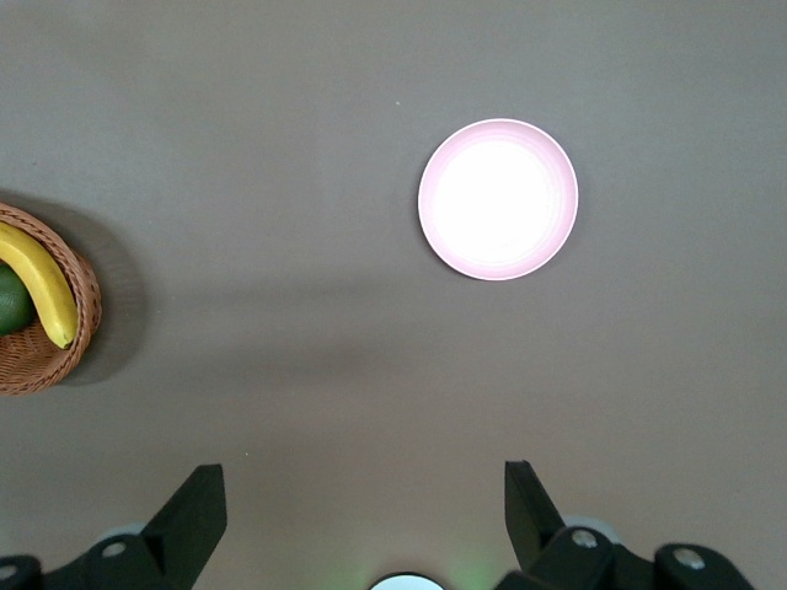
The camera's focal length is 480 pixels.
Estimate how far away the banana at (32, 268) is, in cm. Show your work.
True size ~ 16.3 cm
Edges: (5, 223), (74, 336)
Size in the image = sqrt((74 - 5)**2 + (336 - 223)**2) = 132 px
Depth = focal length * true size / size in the image = 480 * 16.3 / 132 = 59.3 cm
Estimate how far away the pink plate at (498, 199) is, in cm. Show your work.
True size ~ 20.0 cm
Edges: (498, 118), (498, 280)
Size in the image = 280 - 118 = 162 px
Depth = focal length * true size / size in the image = 480 * 20.0 / 162 = 59.3 cm
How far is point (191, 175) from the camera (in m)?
0.616
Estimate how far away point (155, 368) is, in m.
0.670
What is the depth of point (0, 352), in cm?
63.8
